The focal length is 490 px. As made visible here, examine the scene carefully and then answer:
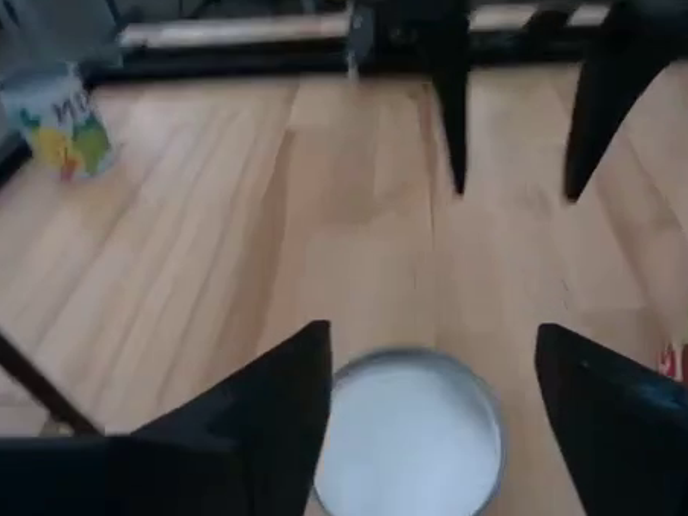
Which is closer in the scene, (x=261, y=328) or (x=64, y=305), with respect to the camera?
(x=261, y=328)

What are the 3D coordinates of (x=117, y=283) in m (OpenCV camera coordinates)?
(-0.160, 0.019, 0.373)

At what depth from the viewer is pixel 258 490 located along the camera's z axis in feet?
0.209

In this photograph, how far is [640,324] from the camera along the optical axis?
29.0 centimetres

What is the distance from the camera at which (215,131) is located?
0.519 metres

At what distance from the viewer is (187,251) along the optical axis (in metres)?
0.389

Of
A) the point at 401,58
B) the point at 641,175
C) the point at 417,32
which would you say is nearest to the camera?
the point at 417,32

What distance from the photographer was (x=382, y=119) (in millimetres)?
499

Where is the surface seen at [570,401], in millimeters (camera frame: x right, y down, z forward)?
(42, 27, 87)

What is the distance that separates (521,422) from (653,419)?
0.213 metres

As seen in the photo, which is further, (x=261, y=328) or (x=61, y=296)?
(x=61, y=296)

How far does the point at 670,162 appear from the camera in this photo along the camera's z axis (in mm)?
400

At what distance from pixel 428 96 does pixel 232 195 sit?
0.777 feet

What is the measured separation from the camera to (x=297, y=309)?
0.335m

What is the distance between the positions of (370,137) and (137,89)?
1.012ft

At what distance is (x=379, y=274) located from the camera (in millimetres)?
347

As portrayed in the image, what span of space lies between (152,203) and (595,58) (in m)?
0.362

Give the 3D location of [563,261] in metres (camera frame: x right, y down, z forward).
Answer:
(0.157, 0.002, 0.335)

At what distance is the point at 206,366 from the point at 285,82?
0.379 metres

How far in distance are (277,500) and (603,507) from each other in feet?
0.172

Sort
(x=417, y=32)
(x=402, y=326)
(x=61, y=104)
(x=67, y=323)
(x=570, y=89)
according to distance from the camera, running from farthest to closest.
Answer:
1. (x=570, y=89)
2. (x=61, y=104)
3. (x=67, y=323)
4. (x=402, y=326)
5. (x=417, y=32)

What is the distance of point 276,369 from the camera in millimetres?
81
